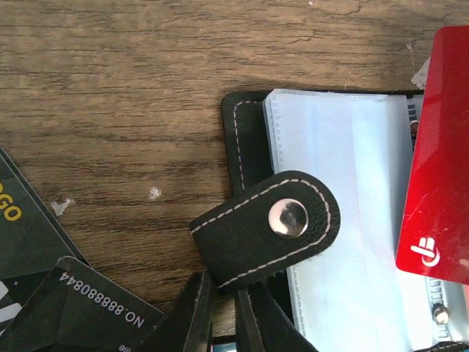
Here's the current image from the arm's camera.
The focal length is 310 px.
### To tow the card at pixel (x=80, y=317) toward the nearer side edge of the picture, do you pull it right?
No.

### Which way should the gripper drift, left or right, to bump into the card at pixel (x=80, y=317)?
Left.

